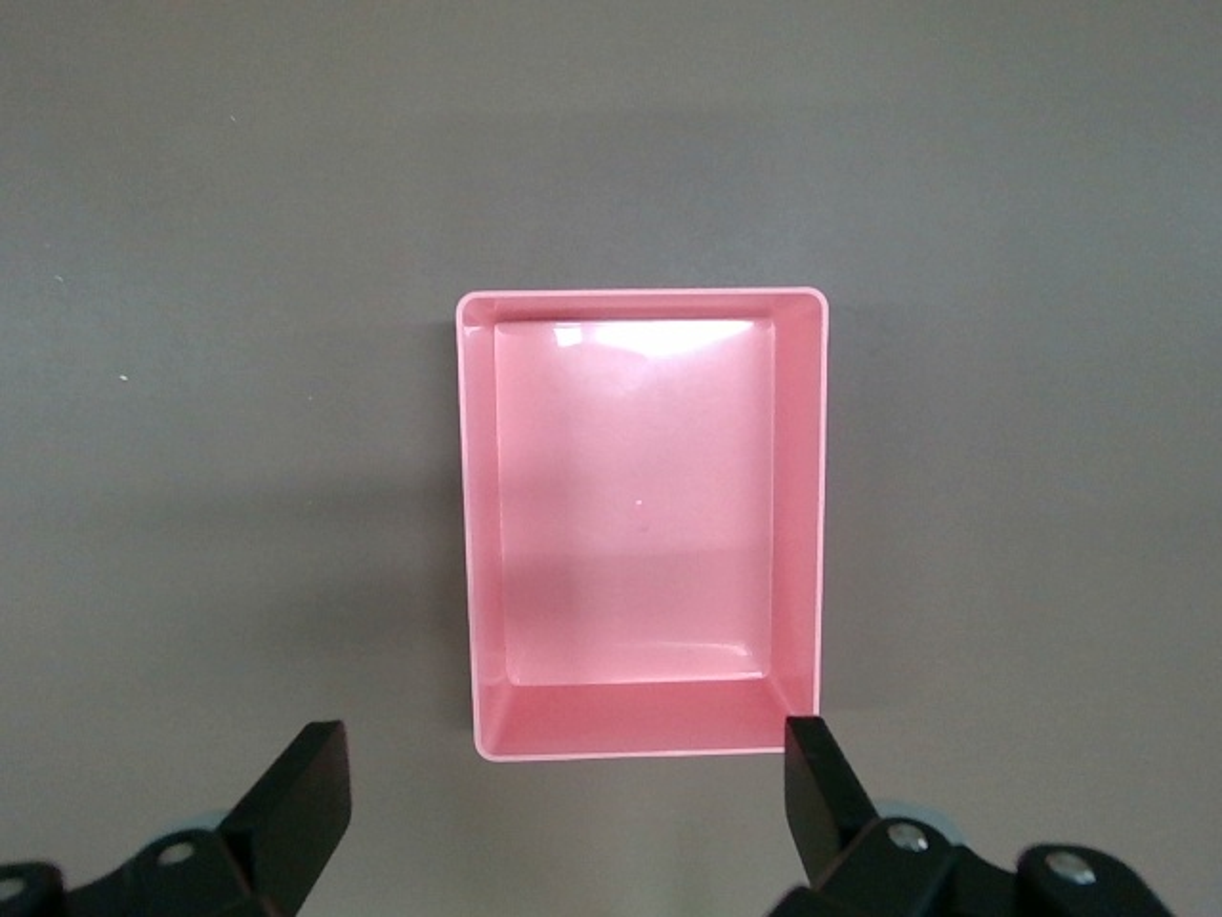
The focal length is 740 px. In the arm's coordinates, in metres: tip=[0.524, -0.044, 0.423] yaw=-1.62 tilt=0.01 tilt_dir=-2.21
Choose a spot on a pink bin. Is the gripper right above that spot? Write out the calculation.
Pink bin: at (642, 425)
Spot straight below the gripper: (593, 472)
Error right in the image ≈ 0.039 m
Error up in the image ≈ 0.037 m
Image right, in the arm's axes = (cos(yaw), sin(yaw)) = (cos(-1.62), sin(-1.62)) = (-0.049, -0.999)
Image up, in the arm's axes = (-sin(yaw), cos(yaw)) = (0.999, -0.049)
Move = error right × image right + error up × image up = 0.039 × (-0.049, -0.999) + 0.037 × (0.999, -0.049) = (0.035, -0.041) m
Target = tip + move = (0.524, -0.044) + (0.035, -0.041) = (0.559, -0.085) m
Length of the move = √(0.035² + (-0.041)²) = 0.054 m
Lined up (within 0.02 m)? 0.054 ≥ 0.02, so no
